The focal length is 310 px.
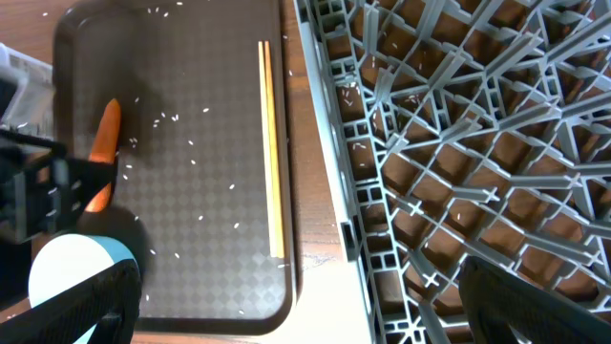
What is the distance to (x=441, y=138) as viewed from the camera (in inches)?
11.76

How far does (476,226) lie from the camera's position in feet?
0.985

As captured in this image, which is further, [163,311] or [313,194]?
[163,311]

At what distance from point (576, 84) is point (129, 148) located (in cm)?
47.6

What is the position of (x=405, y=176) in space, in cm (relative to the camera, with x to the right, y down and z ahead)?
(10.4, 0.6, 31.5)

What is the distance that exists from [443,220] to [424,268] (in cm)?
5.2

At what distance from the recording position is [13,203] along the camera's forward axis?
0.777 feet

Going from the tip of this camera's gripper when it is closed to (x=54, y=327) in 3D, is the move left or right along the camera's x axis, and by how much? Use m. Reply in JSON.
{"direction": "left", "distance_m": 0.049}

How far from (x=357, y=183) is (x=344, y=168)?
0.176 ft

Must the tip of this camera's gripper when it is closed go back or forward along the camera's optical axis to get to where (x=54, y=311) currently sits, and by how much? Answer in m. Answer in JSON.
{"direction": "back", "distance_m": 0.031}

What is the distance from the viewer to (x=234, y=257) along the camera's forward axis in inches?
13.73

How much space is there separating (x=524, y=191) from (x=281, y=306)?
27.1 cm

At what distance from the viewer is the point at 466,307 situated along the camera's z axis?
0.089m

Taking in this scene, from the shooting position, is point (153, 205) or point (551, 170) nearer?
point (551, 170)

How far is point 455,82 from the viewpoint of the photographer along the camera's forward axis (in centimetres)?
30.2

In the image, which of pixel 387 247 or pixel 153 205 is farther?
pixel 153 205

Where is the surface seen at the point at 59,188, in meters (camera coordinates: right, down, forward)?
(-0.200, 0.015, 0.253)

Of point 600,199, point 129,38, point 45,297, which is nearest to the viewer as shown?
point 600,199

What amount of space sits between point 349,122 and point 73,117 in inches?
14.01

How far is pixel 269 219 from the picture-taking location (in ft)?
1.118

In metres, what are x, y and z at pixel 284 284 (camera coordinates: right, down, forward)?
(-0.019, 0.124, 0.336)

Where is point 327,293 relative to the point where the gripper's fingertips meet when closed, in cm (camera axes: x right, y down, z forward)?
(2.7, 9.6, 23.4)

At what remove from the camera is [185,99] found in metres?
0.368

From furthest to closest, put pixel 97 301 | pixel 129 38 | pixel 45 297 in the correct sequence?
pixel 129 38
pixel 45 297
pixel 97 301

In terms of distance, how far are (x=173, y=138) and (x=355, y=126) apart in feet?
0.705

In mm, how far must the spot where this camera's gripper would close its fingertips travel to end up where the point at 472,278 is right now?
48

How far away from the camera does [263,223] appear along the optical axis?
0.343m
